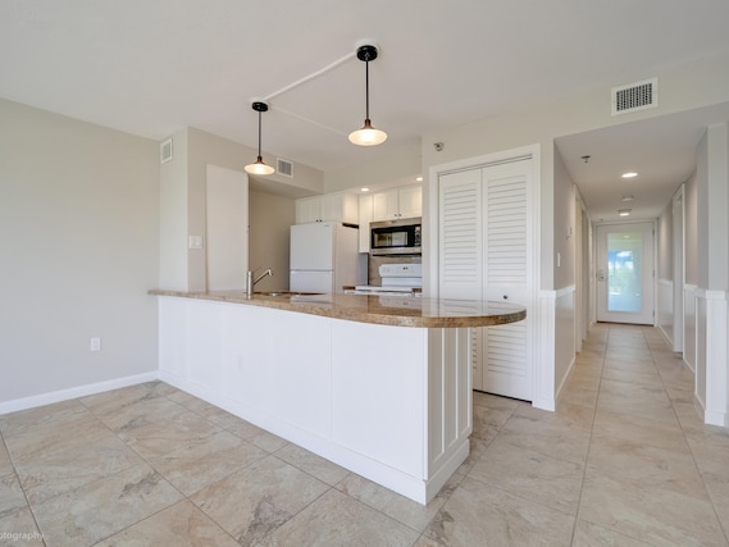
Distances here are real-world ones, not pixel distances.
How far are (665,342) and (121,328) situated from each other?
741 centimetres

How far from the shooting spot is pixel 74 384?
304cm

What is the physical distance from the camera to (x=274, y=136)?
356cm

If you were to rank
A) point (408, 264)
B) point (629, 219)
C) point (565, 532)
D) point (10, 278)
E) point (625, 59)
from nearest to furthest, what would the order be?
1. point (565, 532)
2. point (625, 59)
3. point (10, 278)
4. point (408, 264)
5. point (629, 219)

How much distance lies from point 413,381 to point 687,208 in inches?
173

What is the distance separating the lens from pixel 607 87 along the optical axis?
2564 mm

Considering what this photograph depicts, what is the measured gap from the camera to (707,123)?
99.4 inches

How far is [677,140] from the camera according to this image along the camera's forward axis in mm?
2831

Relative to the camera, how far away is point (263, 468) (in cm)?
194

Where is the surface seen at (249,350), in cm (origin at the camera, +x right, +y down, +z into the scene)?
(-85, 56, 251)

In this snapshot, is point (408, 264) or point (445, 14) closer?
point (445, 14)

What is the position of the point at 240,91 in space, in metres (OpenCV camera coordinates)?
(-0.97, -1.41, 2.66)

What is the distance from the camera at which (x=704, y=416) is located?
8.62 feet

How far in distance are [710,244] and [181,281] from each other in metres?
4.36

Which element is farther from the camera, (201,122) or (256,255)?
(256,255)

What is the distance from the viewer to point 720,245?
251 centimetres

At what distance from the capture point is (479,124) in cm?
313

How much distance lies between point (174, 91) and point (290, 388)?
2.40 meters

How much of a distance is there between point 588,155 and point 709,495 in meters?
2.64

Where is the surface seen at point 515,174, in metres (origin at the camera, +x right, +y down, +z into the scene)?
(1.28, -0.84, 2.98)

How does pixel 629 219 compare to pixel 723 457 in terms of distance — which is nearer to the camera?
pixel 723 457

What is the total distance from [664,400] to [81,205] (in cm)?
543

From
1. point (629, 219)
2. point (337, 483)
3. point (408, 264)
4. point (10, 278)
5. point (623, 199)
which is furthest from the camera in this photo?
point (629, 219)
